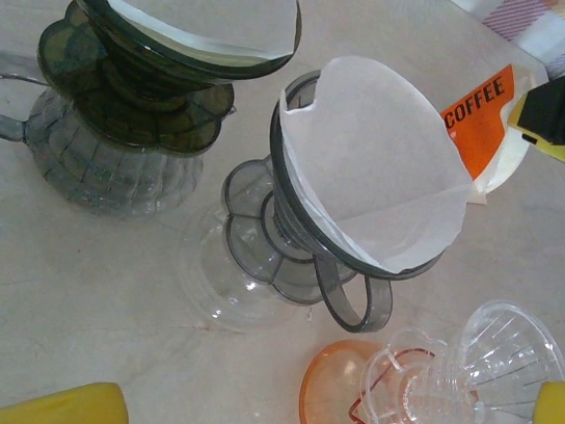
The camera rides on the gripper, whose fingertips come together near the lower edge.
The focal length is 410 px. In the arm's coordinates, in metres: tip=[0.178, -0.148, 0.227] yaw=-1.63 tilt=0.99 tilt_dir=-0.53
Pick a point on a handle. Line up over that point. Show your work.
Handle: at (379, 291)
Where the gripper would land: (136, 414)
Gap right in the picture ≈ 0.058 m
Gap up in the picture ≈ 0.049 m
Picture right, in the arm's axes = (cos(yaw), sin(yaw)) = (cos(-1.63), sin(-1.63)) = (-0.059, -0.998)
Picture up, in the arm's axes = (-sin(yaw), cos(yaw)) = (0.998, -0.059)
Move = gap right × picture right + gap up × picture up = 0.058 × (-0.059, -0.998) + 0.049 × (0.998, -0.059) = (0.045, -0.061) m
Target = tip + move = (0.178, -0.148) + (0.045, -0.061) = (0.223, -0.209) m
Distance to move = √(0.045² + (-0.061)²) = 0.076 m
Lined up before the move (within 0.02 m)? 0.076 ≥ 0.02, so no
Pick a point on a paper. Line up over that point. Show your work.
Paper: at (381, 179)
Where the gripper would land: (136, 414)
Gap right in the picture ≈ 0.074 m
Gap up in the picture ≈ 0.117 m
Picture right, in the arm's axes = (cos(yaw), sin(yaw)) = (cos(-1.63), sin(-1.63)) = (-0.059, -0.998)
Picture up, in the arm's axes = (-sin(yaw), cos(yaw)) = (0.998, -0.059)
Move = gap right × picture right + gap up × picture up = 0.074 × (-0.059, -0.998) + 0.117 × (0.998, -0.059) = (0.112, -0.081) m
Target = tip + move = (0.178, -0.148) + (0.112, -0.081) = (0.290, -0.229) m
Distance to move = √(0.112² + (-0.081)²) = 0.138 m
Lined up before the move (within 0.02 m)? 0.138 ≥ 0.02, so no
